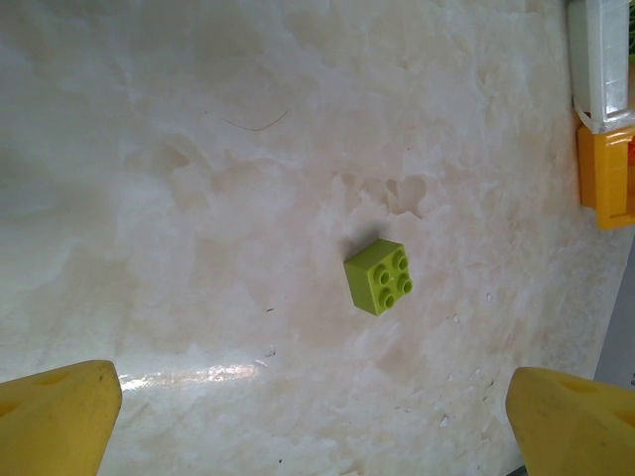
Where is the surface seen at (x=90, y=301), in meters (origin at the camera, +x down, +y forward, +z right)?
(0.023, 0.147, -0.083)

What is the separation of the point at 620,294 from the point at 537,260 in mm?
387

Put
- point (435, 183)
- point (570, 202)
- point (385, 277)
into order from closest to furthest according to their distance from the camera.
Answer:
point (385, 277) → point (435, 183) → point (570, 202)

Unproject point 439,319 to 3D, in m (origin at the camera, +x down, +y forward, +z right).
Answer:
(0.061, 0.302, 0.099)

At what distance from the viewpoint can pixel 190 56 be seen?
152 mm

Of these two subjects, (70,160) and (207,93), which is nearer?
(70,160)

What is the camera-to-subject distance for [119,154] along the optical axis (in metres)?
0.143

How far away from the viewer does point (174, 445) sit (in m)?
0.180

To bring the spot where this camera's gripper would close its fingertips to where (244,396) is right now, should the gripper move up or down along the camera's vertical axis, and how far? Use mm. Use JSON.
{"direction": "down", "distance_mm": 45}

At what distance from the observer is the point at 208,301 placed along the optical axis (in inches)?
6.97

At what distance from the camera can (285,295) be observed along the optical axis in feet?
0.669

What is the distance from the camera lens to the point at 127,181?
0.146 metres

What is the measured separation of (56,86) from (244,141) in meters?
0.072

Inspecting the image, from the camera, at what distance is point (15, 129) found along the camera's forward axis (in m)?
0.123

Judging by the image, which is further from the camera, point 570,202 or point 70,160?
point 570,202

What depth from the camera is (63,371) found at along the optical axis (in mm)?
84

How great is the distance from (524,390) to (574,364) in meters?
0.590

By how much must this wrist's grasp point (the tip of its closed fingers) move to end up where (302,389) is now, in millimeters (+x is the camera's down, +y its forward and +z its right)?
(51, 131, -6)

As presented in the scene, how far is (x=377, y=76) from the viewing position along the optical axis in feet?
0.702

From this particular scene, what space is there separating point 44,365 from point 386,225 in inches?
7.27

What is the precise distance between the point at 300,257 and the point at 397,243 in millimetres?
61

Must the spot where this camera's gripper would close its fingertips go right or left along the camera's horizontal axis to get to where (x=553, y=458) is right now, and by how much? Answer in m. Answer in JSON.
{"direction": "right", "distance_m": 0.048}

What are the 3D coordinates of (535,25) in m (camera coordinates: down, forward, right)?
(-0.172, 0.306, 0.178)

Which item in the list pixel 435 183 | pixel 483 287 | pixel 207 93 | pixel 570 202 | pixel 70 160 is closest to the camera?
pixel 70 160

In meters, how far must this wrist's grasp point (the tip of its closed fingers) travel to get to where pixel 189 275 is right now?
0.094

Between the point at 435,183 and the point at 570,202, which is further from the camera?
the point at 570,202
